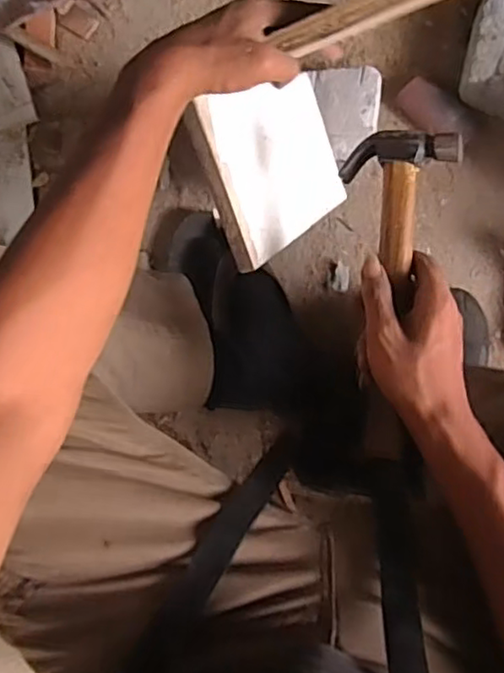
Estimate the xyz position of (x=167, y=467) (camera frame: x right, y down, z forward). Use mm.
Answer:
(-60, 87, 476)

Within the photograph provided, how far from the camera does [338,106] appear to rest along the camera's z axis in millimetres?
690

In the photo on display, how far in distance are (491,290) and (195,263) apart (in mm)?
351

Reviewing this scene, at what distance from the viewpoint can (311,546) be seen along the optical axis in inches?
18.15

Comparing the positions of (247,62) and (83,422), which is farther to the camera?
(83,422)

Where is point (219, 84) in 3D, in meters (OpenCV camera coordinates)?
(-0.023, -0.175, 0.416)

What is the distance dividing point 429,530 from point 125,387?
267mm

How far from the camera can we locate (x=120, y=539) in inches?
17.73

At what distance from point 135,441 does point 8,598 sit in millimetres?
120

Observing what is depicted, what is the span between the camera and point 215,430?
78.8 centimetres

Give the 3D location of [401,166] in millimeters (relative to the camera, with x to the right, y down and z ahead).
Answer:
(118, -136, 484)

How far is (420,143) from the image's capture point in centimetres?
47.8

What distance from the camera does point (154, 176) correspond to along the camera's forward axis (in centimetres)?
40.4

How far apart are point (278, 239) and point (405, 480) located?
0.220 m

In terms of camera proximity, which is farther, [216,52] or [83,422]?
[83,422]

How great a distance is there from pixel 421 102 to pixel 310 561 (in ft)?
1.744

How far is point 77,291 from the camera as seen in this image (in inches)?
14.03

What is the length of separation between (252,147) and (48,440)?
0.308 m

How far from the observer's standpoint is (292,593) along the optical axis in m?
0.441

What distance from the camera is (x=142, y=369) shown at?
57.5 centimetres
